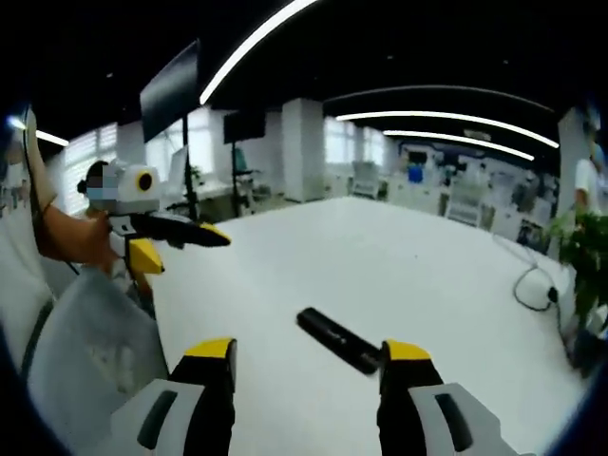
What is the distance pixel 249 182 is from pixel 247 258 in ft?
6.602

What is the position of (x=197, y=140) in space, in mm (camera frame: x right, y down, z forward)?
(-2119, -2012, 3144)

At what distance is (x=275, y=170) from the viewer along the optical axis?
13.858ft

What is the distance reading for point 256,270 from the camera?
0.457 m

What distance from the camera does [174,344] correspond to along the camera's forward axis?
9.29 inches

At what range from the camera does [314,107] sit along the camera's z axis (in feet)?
12.065

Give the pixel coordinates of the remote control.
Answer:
[339, 339]

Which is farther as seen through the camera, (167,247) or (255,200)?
(255,200)

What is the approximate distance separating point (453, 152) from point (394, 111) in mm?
1667

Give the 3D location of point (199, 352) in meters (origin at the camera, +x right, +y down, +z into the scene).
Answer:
(-0.055, 0.057, 0.083)

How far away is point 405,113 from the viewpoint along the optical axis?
3.550 m

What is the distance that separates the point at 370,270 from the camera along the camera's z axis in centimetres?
44.9

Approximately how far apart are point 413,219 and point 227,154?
3.873 metres

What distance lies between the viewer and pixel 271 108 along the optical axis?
12.382 feet

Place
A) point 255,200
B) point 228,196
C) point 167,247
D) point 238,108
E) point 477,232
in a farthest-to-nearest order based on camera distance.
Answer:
point 238,108 → point 255,200 → point 228,196 → point 477,232 → point 167,247

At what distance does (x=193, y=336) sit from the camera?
0.259 meters

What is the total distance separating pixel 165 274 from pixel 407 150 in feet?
16.022

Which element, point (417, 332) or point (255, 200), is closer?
point (417, 332)
